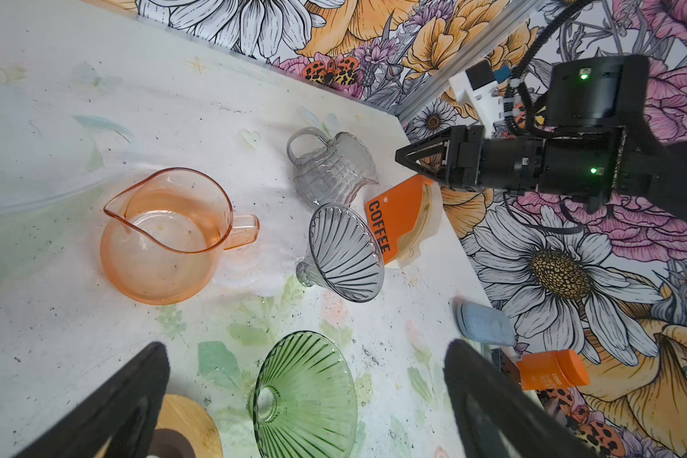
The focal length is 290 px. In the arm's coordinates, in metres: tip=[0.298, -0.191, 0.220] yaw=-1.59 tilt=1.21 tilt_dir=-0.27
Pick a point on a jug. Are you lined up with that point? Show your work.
Jug: at (326, 172)
Going straight down, the gripper lands at: (158, 408)
Error right in the picture: about 0.132 m
Error up in the picture: about 0.257 m
Picture right, in the arm's axes = (cos(yaw), sin(yaw)) = (cos(-1.59), sin(-1.59)) = (-0.019, -1.000)
Picture up, in the arm's axes = (-sin(yaw), cos(yaw)) = (1.000, -0.019)
Move = error right * picture right + error up * picture up = 0.132 * (-0.019, -1.000) + 0.257 * (1.000, -0.019) = (0.254, -0.137) m
New position = tip + move = (0.298, -0.191) + (0.254, -0.137) = (0.552, -0.328) m
Distance to move = sqrt(0.254^2 + (-0.137)^2) = 0.289 m
Lined up (within 0.02 m)? 0.289 >= 0.02, so no
